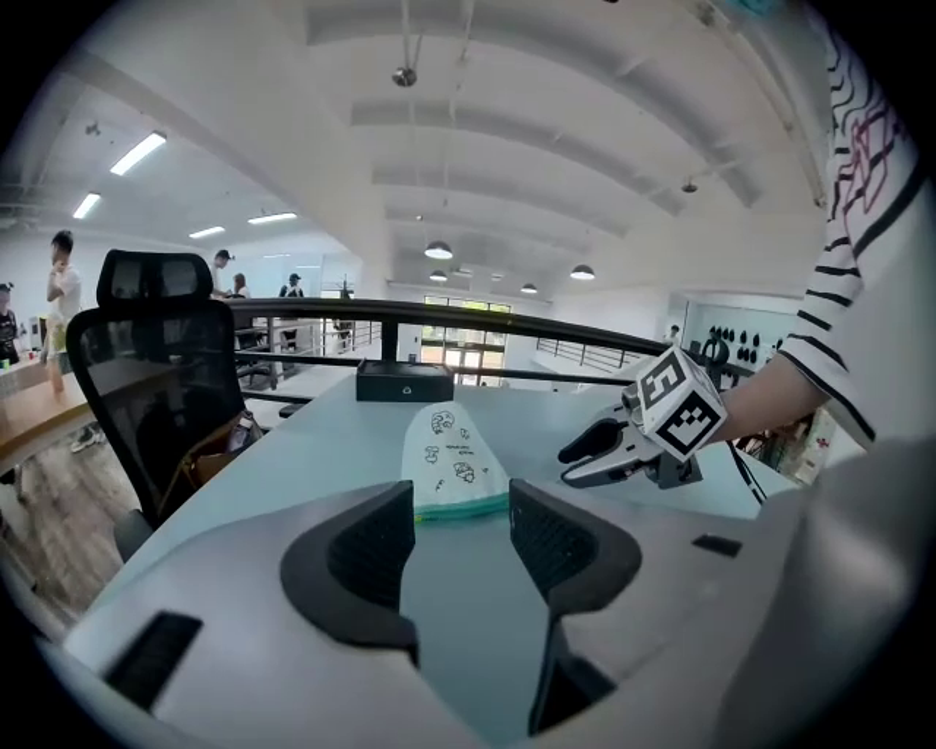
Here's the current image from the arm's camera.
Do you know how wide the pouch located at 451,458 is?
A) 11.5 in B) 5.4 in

B)

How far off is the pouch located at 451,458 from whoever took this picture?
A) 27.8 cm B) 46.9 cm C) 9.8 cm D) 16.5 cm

A)

